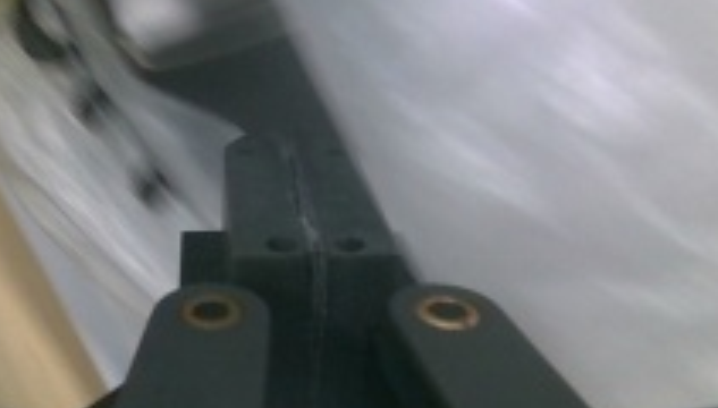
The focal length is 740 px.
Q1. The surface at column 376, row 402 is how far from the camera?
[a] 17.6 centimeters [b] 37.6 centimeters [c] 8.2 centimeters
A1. [c]

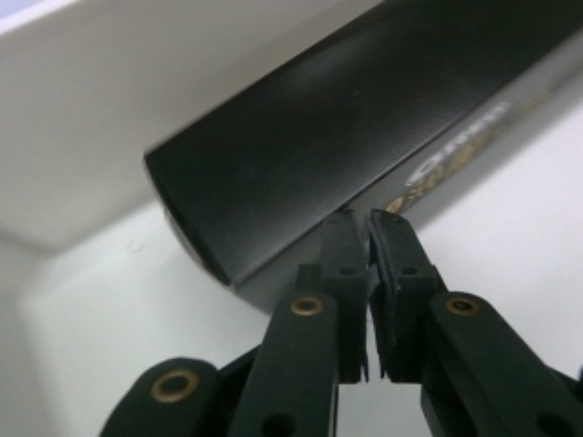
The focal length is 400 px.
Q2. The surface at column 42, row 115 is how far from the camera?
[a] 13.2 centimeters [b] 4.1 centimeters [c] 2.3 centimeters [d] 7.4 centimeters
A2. [a]

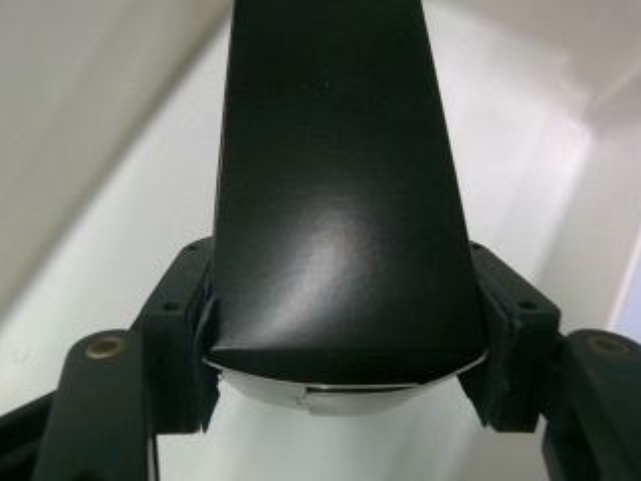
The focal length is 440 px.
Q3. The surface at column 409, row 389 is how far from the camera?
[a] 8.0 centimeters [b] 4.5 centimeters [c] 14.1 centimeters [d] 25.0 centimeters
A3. [a]

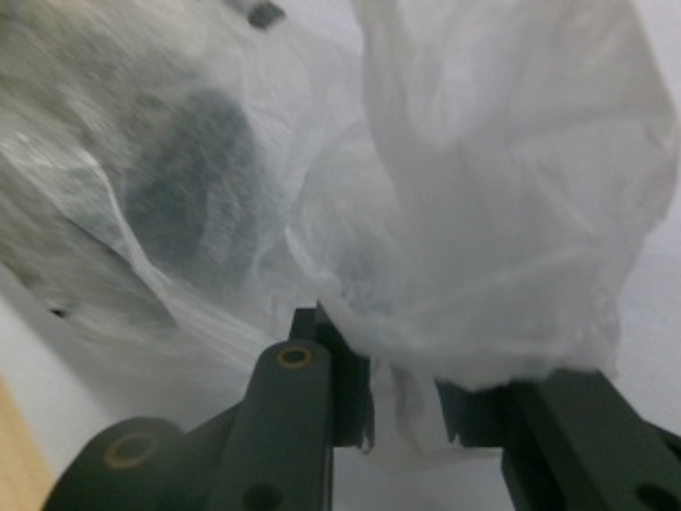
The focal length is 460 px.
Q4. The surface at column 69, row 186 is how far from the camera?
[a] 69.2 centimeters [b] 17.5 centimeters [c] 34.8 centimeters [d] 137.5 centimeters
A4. [b]

